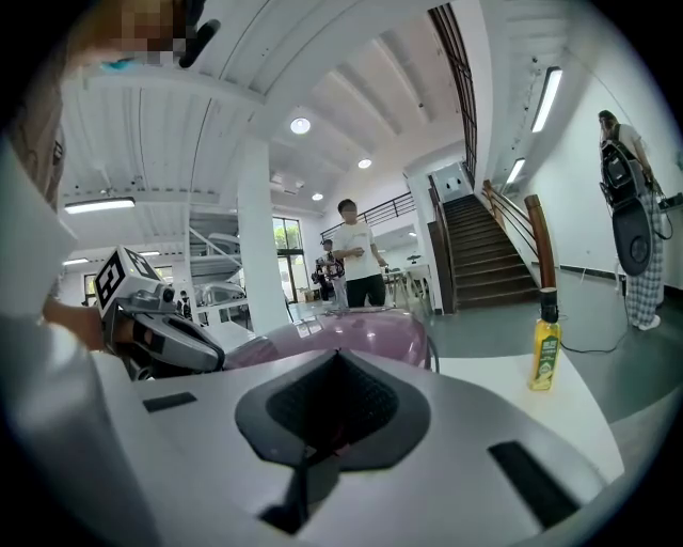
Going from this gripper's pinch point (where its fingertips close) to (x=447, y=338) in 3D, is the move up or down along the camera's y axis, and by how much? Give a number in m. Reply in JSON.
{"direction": "down", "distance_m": 0.620}

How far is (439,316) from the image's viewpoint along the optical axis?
78.78 inches

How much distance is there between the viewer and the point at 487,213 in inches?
122.21

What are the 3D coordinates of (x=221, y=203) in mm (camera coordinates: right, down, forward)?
(-2013, -1156, 2248)

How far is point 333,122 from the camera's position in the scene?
14.556 ft

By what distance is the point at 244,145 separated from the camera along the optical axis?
1.228 m

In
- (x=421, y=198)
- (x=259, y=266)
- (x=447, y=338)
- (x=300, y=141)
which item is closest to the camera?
(x=259, y=266)

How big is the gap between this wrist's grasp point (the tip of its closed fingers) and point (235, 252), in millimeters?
1623

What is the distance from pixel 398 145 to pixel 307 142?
3.856 metres

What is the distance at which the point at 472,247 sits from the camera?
8.694 feet

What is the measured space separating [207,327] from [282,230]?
20.313 feet

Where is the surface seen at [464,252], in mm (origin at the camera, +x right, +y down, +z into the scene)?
(2406, -374, 2672)

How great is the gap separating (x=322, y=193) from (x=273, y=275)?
819.9 cm

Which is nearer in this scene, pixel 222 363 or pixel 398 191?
pixel 222 363

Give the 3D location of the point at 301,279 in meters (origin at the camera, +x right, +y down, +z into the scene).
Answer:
(-1.973, 0.375, 7.997)

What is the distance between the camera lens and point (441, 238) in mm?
1987

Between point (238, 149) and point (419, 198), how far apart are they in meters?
2.474

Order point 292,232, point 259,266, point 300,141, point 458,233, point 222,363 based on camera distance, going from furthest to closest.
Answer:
point 292,232, point 300,141, point 458,233, point 259,266, point 222,363

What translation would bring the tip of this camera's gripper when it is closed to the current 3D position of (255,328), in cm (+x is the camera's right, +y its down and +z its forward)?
(-69.9, 41.7, 110.6)

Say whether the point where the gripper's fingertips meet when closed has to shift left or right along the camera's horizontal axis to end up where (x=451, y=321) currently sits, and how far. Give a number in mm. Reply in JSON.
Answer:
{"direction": "right", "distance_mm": 1404}

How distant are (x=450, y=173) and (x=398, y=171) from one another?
2.479 metres

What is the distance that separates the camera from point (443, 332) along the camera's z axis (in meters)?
1.527

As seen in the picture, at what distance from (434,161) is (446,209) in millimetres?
2672

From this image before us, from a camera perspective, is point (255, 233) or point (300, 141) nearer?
point (255, 233)

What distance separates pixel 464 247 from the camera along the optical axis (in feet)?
9.145

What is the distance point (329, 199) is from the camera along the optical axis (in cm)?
828.1

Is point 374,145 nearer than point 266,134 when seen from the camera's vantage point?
No
